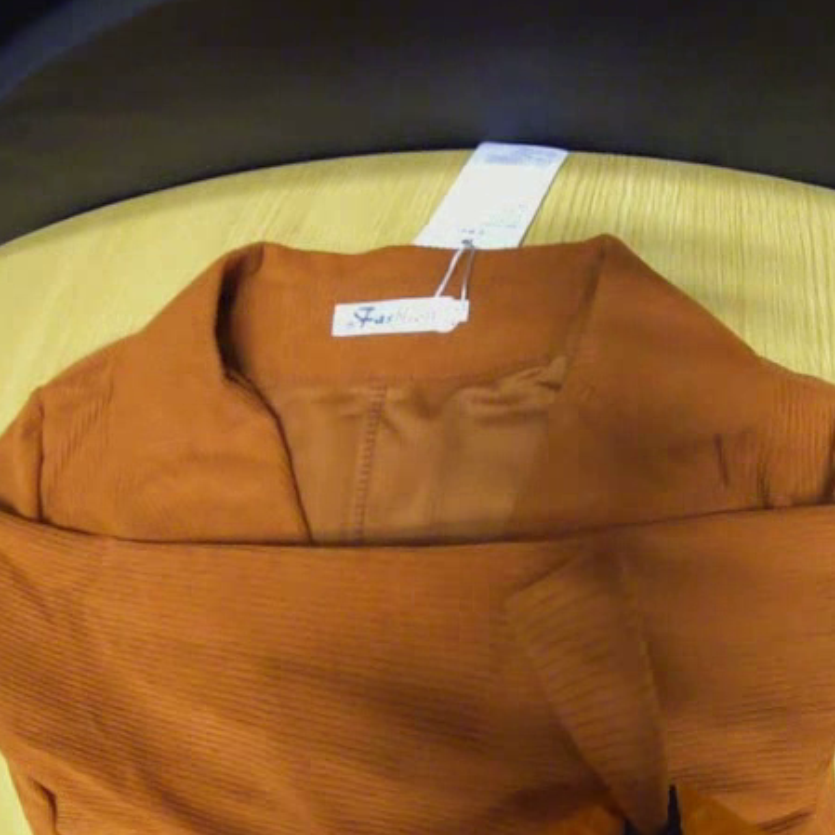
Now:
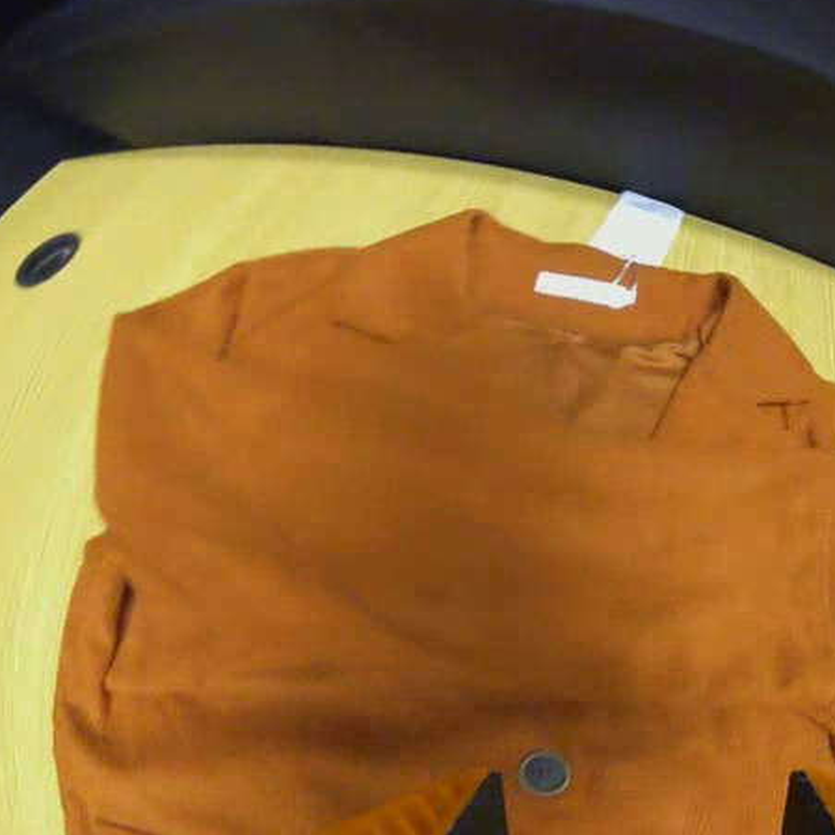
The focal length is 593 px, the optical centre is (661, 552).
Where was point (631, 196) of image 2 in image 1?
[487, 148]
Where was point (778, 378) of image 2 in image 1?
[698, 397]
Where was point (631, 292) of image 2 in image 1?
[463, 304]
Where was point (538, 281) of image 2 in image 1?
[336, 321]
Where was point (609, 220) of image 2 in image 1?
[451, 195]
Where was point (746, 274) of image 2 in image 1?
[666, 222]
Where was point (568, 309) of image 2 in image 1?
[378, 352]
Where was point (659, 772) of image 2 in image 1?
out of view
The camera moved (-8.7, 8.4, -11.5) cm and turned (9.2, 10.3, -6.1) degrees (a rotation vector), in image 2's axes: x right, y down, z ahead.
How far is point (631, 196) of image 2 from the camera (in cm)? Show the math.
Match in image 1: (487, 148)
Lens distortion: too large to triangulate
Depth ≈ 34.5 cm
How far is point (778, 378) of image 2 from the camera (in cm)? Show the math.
Match in image 1: (698, 397)
Lens distortion: too large to triangulate
Depth ≈ 33.0 cm
